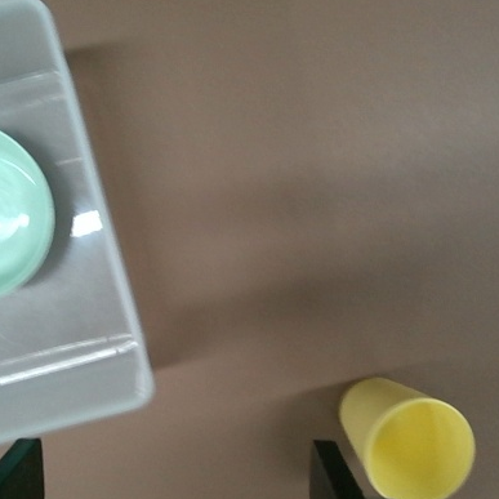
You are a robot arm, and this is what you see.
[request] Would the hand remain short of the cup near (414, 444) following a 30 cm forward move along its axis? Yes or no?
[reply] no
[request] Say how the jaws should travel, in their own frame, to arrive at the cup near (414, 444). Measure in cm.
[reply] right: 16.7 cm, then down: 7.7 cm, then forward: 20.9 cm
